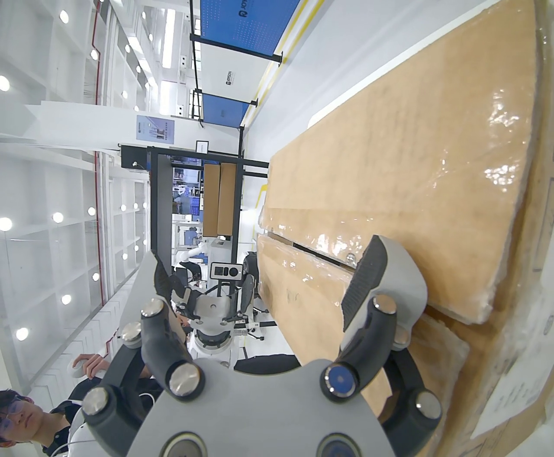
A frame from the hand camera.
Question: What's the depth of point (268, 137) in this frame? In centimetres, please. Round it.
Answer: 227

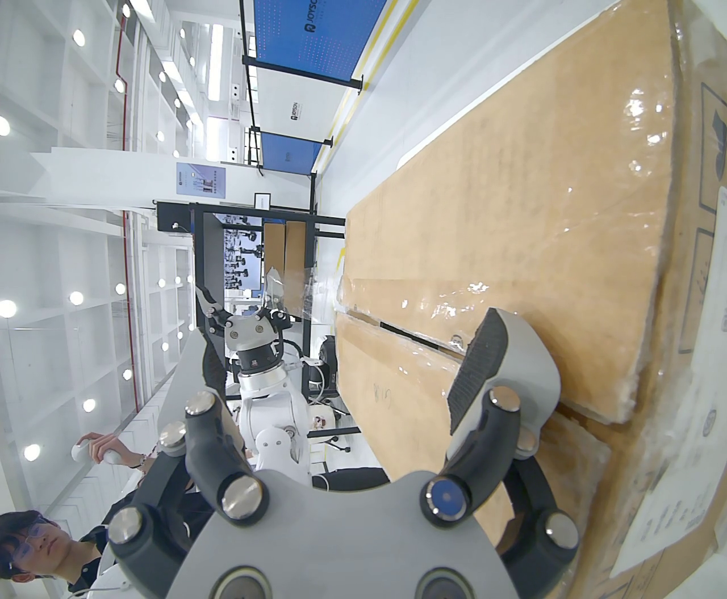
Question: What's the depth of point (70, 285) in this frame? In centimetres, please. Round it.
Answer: 320

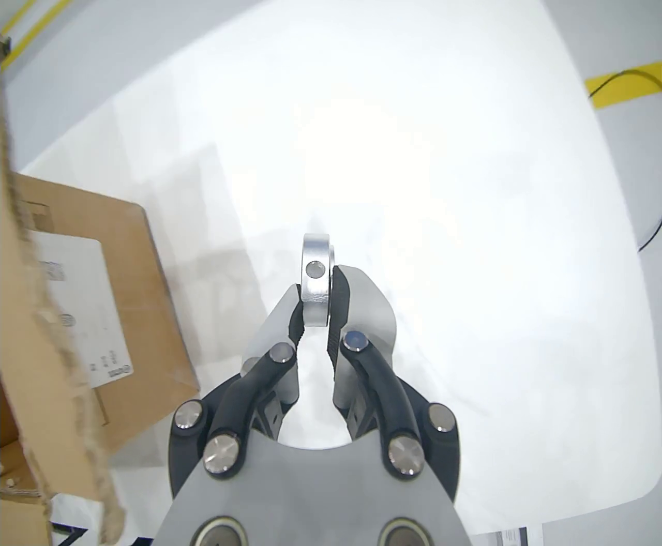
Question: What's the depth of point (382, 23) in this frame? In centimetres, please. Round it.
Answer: 23

